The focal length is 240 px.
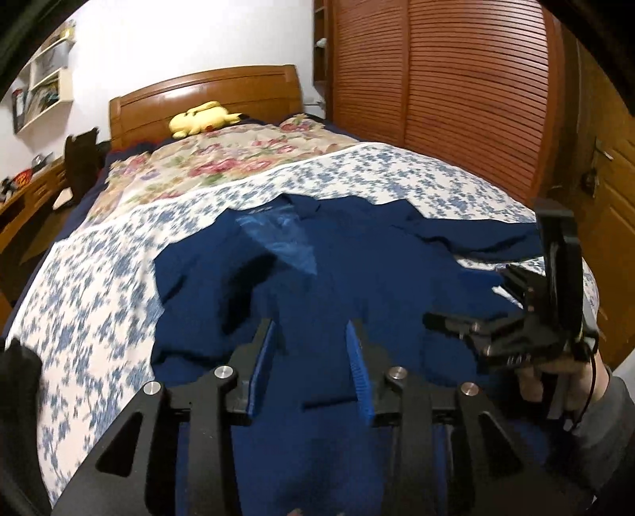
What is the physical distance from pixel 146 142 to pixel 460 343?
1722 mm

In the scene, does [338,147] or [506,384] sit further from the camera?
[338,147]

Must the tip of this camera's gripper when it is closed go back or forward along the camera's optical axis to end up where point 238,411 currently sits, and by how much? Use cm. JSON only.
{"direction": "back", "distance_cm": 6.9}

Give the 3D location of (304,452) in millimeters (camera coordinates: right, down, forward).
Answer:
(-7, 147, 154)

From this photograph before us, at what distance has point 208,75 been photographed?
1.189 m

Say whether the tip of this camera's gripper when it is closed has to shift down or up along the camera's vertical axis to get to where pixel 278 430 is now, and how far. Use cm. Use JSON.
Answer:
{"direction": "down", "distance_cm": 10.1}

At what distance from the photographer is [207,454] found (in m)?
0.042

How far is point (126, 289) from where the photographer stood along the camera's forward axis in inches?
12.48

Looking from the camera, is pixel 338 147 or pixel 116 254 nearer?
pixel 116 254

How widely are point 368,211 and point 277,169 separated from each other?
35.9 centimetres

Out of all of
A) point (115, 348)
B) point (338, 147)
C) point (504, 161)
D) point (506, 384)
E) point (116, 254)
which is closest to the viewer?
point (506, 384)

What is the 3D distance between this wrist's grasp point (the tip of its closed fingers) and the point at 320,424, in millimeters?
108

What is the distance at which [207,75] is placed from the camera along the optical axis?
3.884ft

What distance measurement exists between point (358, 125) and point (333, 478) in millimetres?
1463

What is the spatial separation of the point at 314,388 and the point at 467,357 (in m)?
0.171

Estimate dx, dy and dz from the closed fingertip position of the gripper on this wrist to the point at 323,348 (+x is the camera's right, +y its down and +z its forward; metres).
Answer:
(0.011, 0.050, 0.115)

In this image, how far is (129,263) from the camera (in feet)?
1.203

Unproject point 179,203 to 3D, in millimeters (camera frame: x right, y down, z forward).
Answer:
(-349, -167, 557)

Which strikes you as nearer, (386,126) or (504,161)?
(504,161)

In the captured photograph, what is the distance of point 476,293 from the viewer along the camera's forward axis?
0.290m

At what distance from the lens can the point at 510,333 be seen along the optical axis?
0.436 feet

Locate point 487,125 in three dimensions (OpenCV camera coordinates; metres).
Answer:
(0.592, -0.482, 0.570)

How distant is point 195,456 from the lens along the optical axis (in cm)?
4.1

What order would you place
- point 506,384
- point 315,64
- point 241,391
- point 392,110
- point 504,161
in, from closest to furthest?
point 241,391, point 506,384, point 504,161, point 392,110, point 315,64

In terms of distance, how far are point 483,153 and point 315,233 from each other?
0.715m

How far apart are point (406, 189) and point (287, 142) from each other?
698mm

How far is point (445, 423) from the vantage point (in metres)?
0.059
